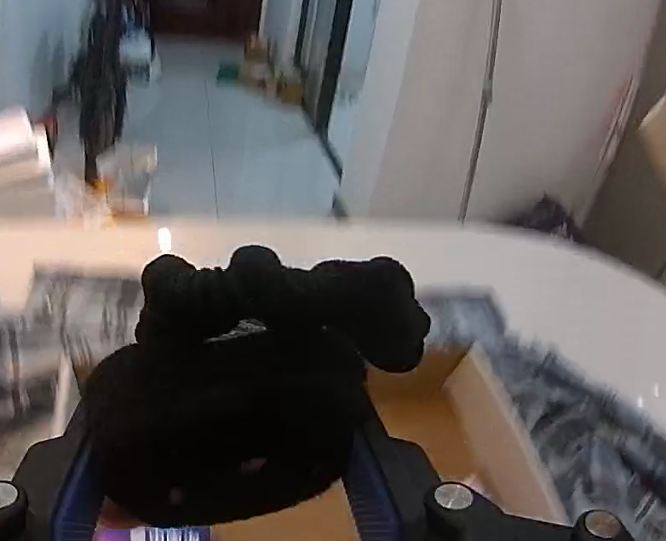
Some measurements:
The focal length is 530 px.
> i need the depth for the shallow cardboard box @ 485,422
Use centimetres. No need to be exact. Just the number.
30
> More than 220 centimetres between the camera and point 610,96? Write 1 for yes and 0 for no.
0
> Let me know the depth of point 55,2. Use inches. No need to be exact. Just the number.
79
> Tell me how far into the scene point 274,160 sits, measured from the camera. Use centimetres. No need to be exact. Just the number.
230
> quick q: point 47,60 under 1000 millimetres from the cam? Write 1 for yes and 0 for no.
0
